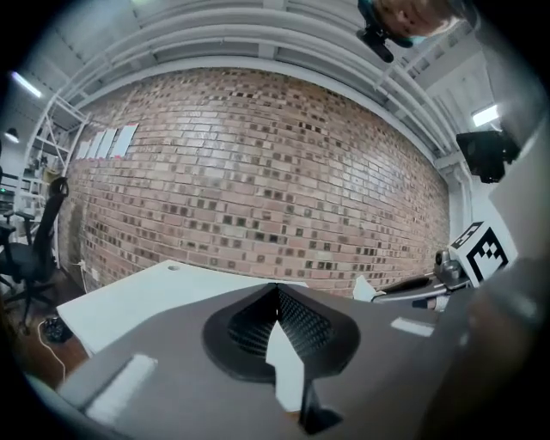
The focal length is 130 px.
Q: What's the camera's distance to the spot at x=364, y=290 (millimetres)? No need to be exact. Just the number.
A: 157
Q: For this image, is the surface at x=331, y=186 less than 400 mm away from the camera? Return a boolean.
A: false
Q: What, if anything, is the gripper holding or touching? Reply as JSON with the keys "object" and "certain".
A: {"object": "something white visible between the black fingers, possibly not held", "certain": false}
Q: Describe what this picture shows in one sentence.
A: A fisheye view shows a black gripper in front of a white table and a brick wall, with an office chair on the left and a black-and-white square marker on the right.
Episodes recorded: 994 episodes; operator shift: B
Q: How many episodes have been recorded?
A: 994 episodes have been recorded.
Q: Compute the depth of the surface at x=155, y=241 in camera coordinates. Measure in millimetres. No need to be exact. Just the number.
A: 601
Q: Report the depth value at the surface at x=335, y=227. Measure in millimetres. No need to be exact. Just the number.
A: 767
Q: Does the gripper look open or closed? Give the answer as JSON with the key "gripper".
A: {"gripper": "nearly closed, with the finger tips close together"}
